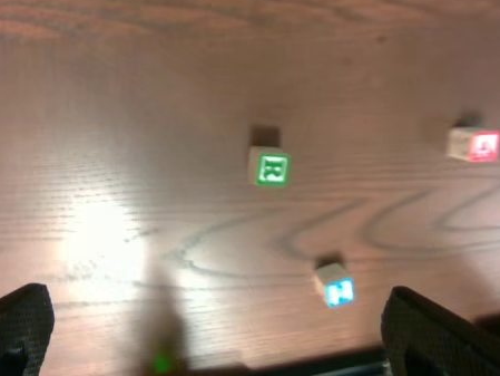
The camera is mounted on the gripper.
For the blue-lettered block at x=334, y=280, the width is 3.7 cm.
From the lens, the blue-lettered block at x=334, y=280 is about 38.1 cm away.
